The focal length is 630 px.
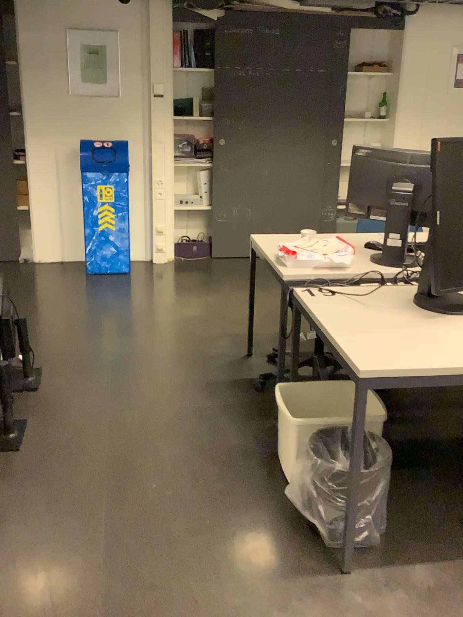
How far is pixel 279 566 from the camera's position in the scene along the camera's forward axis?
215cm

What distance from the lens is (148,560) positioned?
2.17 meters

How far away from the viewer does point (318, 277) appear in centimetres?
277

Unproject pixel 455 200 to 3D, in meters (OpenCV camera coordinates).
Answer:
(0.81, -0.39, 2.28)

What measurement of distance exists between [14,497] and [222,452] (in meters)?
0.87

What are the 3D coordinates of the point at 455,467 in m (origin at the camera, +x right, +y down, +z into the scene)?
(0.95, 0.67, 2.73)

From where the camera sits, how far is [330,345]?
84.1 inches

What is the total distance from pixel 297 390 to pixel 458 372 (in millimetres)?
933

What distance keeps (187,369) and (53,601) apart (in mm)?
1725

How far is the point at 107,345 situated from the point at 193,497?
161cm

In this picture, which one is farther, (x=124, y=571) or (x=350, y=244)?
(x=350, y=244)

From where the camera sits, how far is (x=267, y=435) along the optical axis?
9.76 ft

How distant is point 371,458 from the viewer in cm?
227

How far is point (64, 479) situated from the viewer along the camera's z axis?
2.58 m

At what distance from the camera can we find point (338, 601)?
2016 mm

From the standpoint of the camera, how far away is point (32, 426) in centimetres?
296

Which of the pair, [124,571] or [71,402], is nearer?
[124,571]

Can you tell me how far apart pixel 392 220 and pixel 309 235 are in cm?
45

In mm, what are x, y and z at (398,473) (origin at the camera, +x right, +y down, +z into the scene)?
(698, 689, 2688)

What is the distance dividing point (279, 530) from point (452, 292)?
1076 mm
